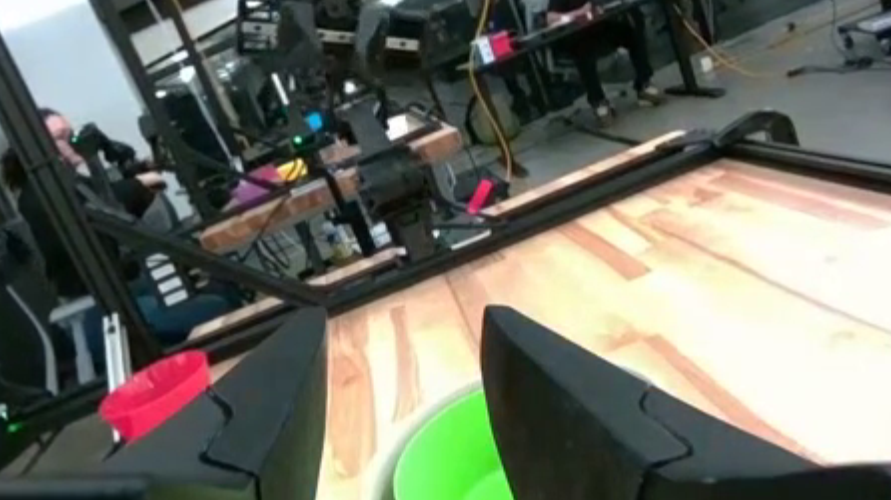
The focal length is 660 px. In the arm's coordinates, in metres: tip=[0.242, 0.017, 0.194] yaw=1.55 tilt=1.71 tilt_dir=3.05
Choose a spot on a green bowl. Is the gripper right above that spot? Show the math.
Green bowl: pixel (470, 475)
Going straight down, the gripper lands: below the image
Offset right in the image ~ -0.018 m
Offset up in the image ~ 0.208 m
Image right, in the arm's axes = (cos(yaw), sin(yaw)) = (cos(1.55), sin(1.55)) = (0.021, 1.000)
Image up, in the arm's axes = (-sin(yaw), cos(yaw)) = (-1.000, 0.021)
Move = offset right * image right + offset up * image up = -0.018 * (0.021, 1.000) + 0.208 * (-1.000, 0.021) = (-0.208, -0.014) m
Goal = tip + move = (0.242, 0.017) + (-0.208, -0.014) = (0.034, 0.003) m
Length of the move = sqrt((-0.208)**2 + (-0.014)**2) = 0.208 m
Lined up (within 0.02 m)? 0.208 >= 0.02, so no
